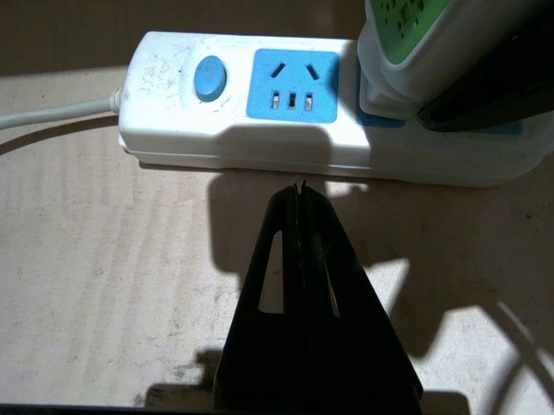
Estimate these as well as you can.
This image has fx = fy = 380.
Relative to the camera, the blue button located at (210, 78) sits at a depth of 13.9 centimeters.
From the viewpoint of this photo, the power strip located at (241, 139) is 14.1 centimeters away.
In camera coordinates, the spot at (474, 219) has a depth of 15.2 centimeters.
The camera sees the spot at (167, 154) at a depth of 15.3 centimeters.
